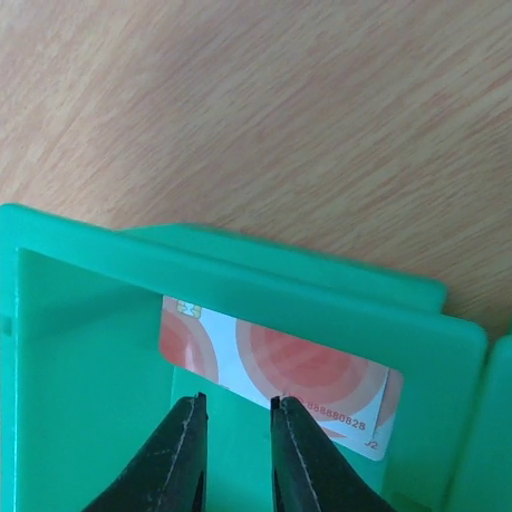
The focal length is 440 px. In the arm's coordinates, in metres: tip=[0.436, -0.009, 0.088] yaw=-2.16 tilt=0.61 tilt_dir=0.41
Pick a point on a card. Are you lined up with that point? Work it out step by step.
Card: at (348, 390)
Going straight down, the gripper lands at: (327, 348)
Offset right in the picture ≈ 0.007 m
Offset up in the picture ≈ -0.014 m
Picture right, in the arm's axes = (cos(yaw), sin(yaw)) = (cos(-2.16), sin(-2.16)) = (-0.556, -0.831)
Picture up, in the arm's axes = (-sin(yaw), cos(yaw)) = (0.831, -0.556)
Move = offset right · picture right + offset up · picture up = 0.007 · (-0.556, -0.831) + (-0.014) · (0.831, -0.556) = (-0.016, 0.002) m
New position = tip + move = (0.436, -0.009) + (-0.016, 0.002) = (0.420, -0.007) m
Distance to move = √((-0.016)² + 0.002²) = 0.016 m
Lined up (within 0.02 m)? 0.016 < 0.02, so yes
